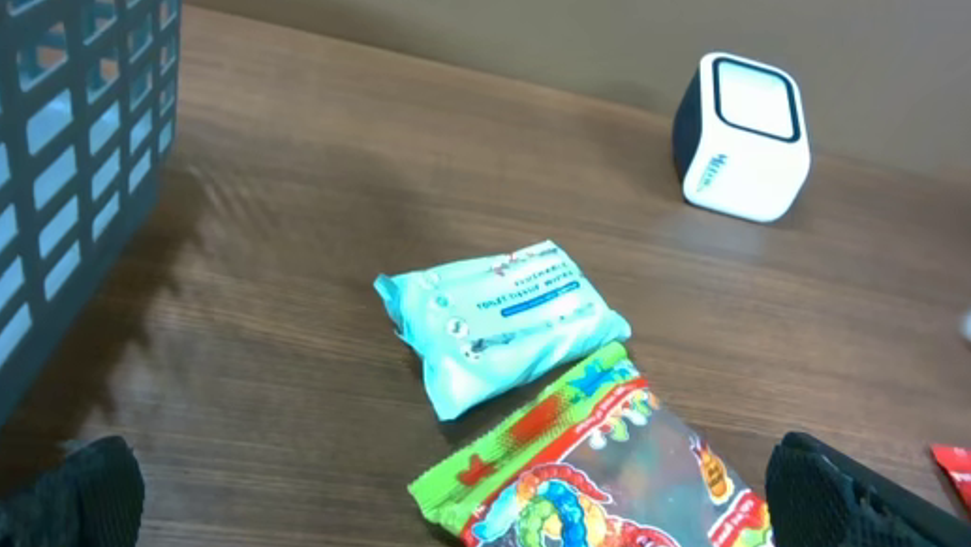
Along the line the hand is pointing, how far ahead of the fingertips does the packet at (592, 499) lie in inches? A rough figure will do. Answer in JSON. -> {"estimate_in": 4}
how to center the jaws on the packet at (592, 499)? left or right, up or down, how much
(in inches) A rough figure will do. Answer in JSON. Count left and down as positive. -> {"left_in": -2, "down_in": 5}
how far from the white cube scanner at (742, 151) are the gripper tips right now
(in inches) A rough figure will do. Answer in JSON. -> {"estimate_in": 17}
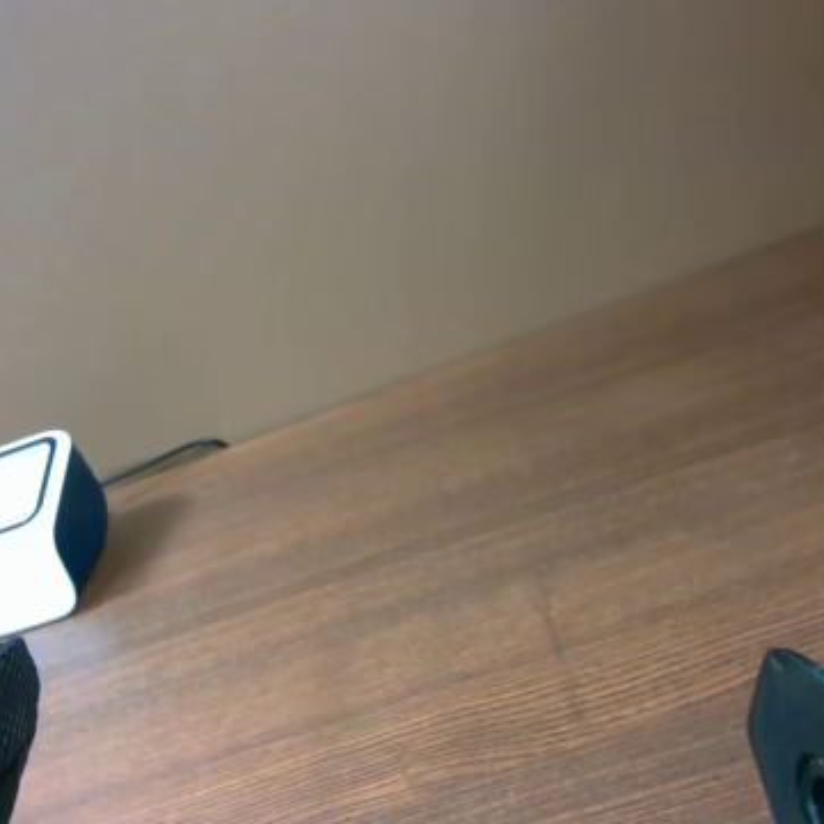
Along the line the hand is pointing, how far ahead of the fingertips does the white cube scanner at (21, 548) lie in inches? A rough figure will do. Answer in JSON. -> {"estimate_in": 12}
